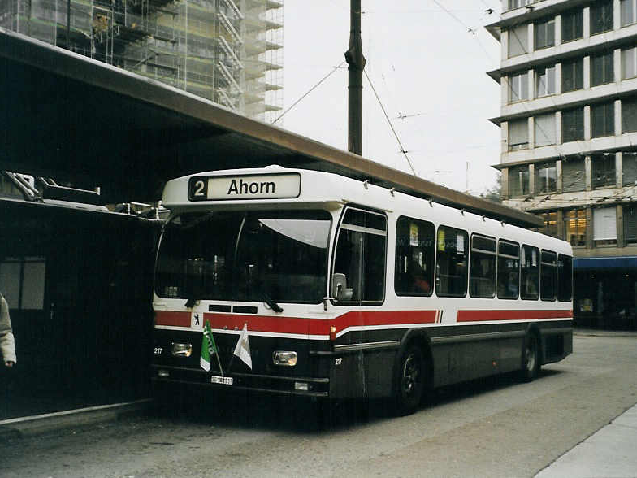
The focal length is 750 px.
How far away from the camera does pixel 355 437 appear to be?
27.7 feet

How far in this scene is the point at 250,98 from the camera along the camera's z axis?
245 ft

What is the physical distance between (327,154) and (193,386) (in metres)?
4.32

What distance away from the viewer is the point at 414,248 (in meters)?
10.2

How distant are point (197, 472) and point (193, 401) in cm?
402

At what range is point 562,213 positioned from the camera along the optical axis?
159 ft

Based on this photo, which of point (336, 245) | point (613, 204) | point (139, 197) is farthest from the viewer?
point (613, 204)

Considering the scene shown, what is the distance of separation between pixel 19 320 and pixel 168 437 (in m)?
4.94

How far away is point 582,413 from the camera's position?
418 inches

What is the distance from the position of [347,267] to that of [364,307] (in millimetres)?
588

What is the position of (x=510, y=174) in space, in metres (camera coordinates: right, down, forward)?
(13.29, -4.47, 51.58)

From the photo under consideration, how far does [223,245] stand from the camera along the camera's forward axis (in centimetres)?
895

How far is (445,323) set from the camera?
11.1m

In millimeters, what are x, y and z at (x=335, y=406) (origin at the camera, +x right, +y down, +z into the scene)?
(232, 2331, 10396)

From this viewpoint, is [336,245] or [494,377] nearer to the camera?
[336,245]

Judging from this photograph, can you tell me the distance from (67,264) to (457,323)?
249 inches

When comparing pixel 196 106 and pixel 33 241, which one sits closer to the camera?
pixel 196 106

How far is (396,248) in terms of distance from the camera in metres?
9.75

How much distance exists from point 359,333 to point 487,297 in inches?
178

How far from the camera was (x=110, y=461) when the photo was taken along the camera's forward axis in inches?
276

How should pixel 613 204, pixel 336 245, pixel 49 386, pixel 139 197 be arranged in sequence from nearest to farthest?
pixel 336 245 → pixel 49 386 → pixel 139 197 → pixel 613 204

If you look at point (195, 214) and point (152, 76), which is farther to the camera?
point (152, 76)

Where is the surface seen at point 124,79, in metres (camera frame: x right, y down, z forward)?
(-2.07, -1.70, 8.02)
